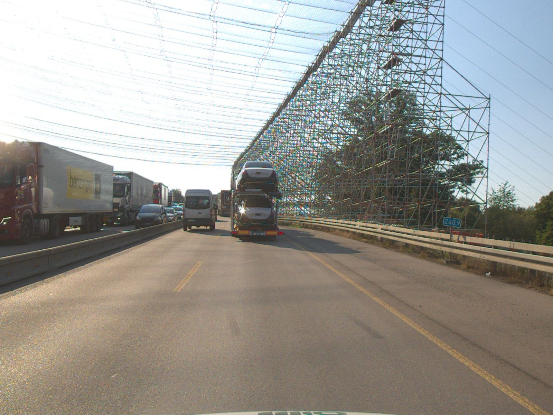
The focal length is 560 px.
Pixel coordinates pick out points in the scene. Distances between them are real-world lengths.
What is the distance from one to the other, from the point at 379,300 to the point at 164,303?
12.3ft

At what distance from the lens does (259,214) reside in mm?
26477

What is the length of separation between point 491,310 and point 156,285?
6269 mm

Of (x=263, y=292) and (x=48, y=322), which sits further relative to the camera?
(x=263, y=292)

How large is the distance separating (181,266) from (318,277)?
155 inches

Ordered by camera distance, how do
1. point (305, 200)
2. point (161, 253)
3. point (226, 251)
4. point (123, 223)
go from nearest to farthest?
point (161, 253) < point (226, 251) < point (123, 223) < point (305, 200)

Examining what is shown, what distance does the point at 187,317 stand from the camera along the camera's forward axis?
797cm

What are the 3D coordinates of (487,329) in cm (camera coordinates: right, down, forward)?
(284, 157, 754)

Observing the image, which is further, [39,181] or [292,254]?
[39,181]

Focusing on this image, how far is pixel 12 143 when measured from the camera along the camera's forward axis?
21042mm

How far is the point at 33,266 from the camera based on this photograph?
40.4 feet

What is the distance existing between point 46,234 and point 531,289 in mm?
19806

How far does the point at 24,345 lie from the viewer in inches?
248

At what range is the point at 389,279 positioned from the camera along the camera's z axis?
43.2ft

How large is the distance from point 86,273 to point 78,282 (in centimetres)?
174

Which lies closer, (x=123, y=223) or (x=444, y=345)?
(x=444, y=345)

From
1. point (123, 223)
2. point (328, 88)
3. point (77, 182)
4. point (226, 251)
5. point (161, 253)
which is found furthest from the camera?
point (328, 88)

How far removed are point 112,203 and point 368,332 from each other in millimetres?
31325

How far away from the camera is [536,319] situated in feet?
27.4

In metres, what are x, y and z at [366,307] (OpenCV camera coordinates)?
(1.46, 1.55, 9.08)

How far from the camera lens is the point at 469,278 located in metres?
13.6

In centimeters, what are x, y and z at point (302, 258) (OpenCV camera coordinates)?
(85, 159, 1828)

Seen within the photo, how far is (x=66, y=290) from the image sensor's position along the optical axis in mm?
10567
